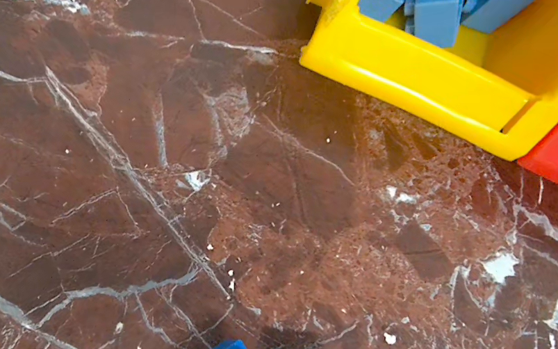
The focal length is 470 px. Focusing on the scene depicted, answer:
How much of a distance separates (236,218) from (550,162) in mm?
153

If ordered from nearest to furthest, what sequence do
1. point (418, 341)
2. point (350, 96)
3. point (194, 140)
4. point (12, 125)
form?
point (12, 125) → point (194, 140) → point (418, 341) → point (350, 96)

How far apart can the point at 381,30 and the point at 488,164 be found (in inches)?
4.37

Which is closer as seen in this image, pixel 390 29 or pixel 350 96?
pixel 390 29

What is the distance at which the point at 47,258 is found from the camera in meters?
0.195

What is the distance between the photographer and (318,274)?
0.827 feet

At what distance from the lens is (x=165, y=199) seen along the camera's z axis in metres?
0.229

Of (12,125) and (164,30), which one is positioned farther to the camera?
(164,30)

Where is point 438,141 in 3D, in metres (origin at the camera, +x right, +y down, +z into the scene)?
(0.082, -0.015, 0.306)

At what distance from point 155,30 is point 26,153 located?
93 millimetres

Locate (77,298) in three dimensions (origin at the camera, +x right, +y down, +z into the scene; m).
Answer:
(-0.091, 0.053, 0.196)

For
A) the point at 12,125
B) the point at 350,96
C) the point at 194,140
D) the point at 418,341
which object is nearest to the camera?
the point at 12,125

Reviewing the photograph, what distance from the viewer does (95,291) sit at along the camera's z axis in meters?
0.201

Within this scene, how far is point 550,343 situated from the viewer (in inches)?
11.72

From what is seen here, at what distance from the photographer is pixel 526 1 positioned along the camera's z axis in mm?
312

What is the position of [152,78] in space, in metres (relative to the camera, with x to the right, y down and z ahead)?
(-0.066, -0.047, 0.244)

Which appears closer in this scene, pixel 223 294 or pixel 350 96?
pixel 223 294

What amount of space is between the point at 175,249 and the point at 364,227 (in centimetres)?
10.3

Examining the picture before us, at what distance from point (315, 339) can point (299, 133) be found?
10.1cm

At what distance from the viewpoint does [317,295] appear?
9.79 inches

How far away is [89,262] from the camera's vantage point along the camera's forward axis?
0.203 metres

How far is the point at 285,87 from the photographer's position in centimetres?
27.6

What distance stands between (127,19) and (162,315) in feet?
0.478
